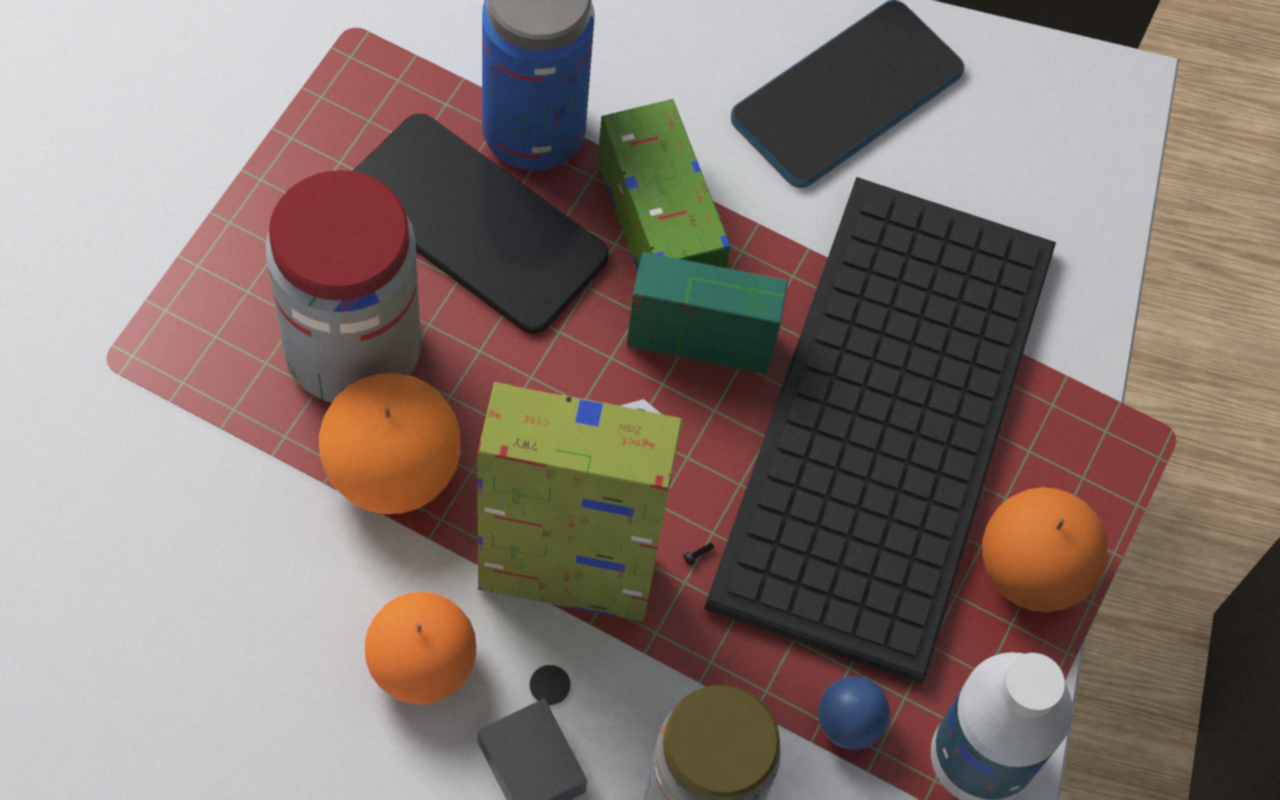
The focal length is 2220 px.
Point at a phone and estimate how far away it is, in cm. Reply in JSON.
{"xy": [485, 224], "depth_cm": 135.3}
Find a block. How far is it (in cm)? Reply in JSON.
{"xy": [532, 756], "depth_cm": 119.5}
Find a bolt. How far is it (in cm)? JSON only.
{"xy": [697, 553], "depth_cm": 127.2}
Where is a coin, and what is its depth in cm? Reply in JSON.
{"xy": [550, 684], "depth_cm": 123.7}
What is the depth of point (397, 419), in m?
1.221
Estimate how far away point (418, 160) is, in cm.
137.0
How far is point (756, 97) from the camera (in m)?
1.407
